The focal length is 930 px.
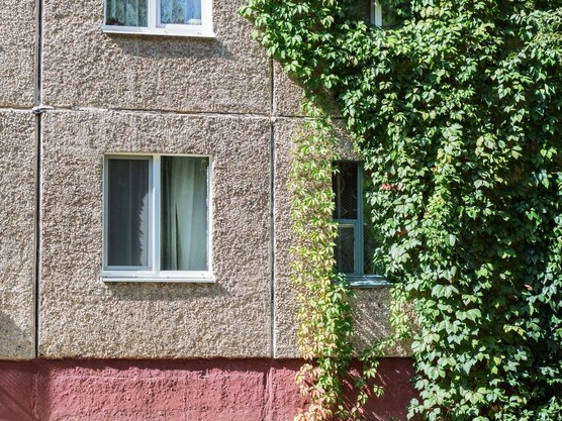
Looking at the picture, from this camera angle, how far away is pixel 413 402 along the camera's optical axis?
1064 centimetres

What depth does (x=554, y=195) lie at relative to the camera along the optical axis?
1078 centimetres

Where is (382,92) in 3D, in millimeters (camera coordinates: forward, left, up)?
(10676, -1164, 1355)

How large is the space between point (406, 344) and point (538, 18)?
4049 millimetres

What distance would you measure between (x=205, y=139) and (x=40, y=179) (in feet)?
6.14

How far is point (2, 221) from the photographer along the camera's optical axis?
1007 cm

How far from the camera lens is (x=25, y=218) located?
10114 millimetres

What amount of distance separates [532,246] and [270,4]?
4091 millimetres

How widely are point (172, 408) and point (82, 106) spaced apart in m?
3.50

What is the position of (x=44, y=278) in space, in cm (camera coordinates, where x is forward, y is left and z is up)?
(1012, 257, -74)

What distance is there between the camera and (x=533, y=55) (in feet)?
35.0

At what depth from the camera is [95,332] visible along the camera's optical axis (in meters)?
10.2

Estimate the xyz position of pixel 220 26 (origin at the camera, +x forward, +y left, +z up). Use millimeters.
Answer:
(10666, 690, 2109)

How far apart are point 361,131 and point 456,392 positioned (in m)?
3.12

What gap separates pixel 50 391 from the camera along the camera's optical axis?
33.0 feet

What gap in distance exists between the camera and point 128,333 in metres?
10.2

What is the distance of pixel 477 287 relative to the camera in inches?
412

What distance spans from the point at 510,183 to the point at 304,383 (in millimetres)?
3310
